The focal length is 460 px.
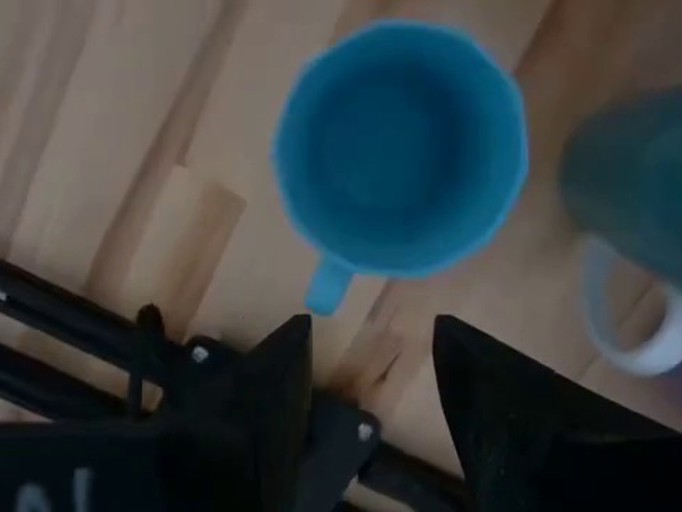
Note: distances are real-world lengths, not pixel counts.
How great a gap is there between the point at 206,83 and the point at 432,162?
127mm

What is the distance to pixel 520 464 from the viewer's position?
0.222ft

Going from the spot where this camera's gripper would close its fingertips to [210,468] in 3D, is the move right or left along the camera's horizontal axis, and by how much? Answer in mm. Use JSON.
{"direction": "left", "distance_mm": 22}

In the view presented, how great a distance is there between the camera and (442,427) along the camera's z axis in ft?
0.97

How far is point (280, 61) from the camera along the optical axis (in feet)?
0.79

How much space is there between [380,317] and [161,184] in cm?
14.8

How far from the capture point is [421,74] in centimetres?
19.1

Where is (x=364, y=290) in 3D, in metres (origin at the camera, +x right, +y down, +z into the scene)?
(0.014, 0.021, 0.272)

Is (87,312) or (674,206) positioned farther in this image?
(87,312)

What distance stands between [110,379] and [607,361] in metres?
0.31

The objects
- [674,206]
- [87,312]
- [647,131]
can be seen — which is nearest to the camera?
[674,206]

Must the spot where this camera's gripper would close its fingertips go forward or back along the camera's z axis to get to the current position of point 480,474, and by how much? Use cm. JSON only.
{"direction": "back", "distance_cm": 2.8}

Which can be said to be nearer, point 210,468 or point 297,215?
point 210,468

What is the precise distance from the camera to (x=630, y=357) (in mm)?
180

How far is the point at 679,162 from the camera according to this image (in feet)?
0.50

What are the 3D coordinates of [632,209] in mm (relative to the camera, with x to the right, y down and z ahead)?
(114, -18, 179)

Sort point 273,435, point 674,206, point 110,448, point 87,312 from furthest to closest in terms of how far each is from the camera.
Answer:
1. point 87,312
2. point 674,206
3. point 273,435
4. point 110,448

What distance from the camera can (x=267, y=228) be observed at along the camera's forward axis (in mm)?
264

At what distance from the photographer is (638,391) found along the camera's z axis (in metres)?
0.29

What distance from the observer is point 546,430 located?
60 mm

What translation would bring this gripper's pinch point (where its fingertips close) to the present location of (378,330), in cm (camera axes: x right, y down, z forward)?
(1.3, 2.5, 16.9)

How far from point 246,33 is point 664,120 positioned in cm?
19.2

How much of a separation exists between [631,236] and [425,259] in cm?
9.0

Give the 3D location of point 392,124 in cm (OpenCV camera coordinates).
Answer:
(2.7, -6.9, 24.3)

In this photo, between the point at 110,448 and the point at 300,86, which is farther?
the point at 300,86

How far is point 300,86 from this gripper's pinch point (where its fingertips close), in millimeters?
90

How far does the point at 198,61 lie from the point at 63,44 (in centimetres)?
7.1
